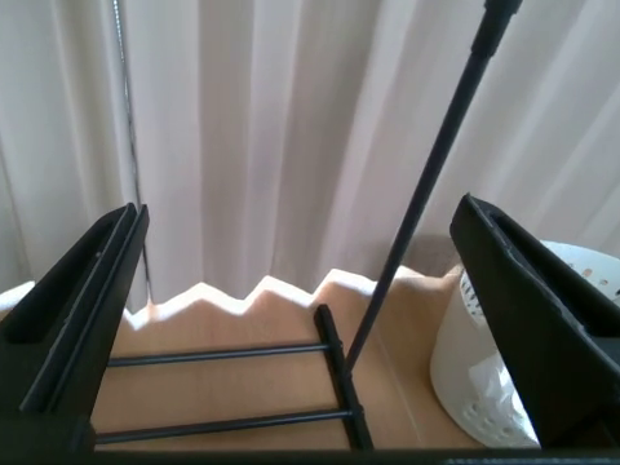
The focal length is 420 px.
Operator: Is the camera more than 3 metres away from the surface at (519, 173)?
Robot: No.
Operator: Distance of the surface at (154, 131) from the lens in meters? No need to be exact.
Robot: It's 0.74 metres away.
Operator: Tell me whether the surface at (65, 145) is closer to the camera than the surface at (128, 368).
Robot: Yes.
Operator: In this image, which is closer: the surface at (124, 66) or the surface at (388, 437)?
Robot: I'd say the surface at (124, 66).
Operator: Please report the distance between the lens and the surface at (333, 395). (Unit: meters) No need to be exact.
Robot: 0.96 metres or so.
